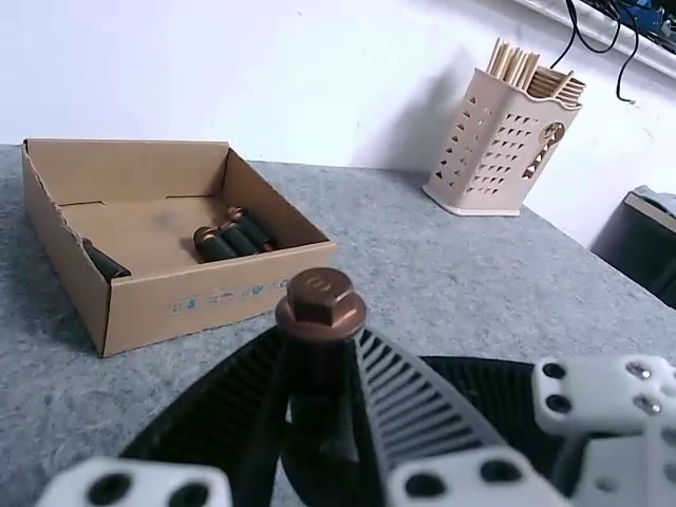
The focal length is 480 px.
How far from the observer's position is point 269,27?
0.451 meters

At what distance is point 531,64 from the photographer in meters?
0.557

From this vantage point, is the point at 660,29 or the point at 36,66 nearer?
the point at 36,66

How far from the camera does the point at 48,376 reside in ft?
0.763

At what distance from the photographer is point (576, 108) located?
57.6cm

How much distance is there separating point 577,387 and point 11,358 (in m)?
0.250

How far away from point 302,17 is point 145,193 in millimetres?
231

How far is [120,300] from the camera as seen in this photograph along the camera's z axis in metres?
0.234

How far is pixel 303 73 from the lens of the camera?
19.61 inches

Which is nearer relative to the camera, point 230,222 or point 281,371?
point 281,371

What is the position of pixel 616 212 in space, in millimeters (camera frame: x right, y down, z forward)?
(633, -91, 1091)

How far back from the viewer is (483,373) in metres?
0.133

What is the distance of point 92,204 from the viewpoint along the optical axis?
356 mm

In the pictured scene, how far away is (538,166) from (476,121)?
12.4 centimetres

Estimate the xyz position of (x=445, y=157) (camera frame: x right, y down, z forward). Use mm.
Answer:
(133, -119, 597)

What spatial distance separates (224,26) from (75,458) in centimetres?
36.7

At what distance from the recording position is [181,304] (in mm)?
263

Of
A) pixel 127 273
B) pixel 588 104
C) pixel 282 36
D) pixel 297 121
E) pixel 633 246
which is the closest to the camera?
pixel 127 273

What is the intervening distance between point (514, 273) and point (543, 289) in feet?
0.107

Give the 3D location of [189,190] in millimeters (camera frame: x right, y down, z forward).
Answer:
(-126, -53, 404)

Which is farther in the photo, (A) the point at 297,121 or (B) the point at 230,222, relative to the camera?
(A) the point at 297,121

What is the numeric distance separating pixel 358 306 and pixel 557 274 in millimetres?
488

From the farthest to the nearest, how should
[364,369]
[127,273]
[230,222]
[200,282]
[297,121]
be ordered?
[297,121] > [230,222] > [127,273] > [200,282] > [364,369]
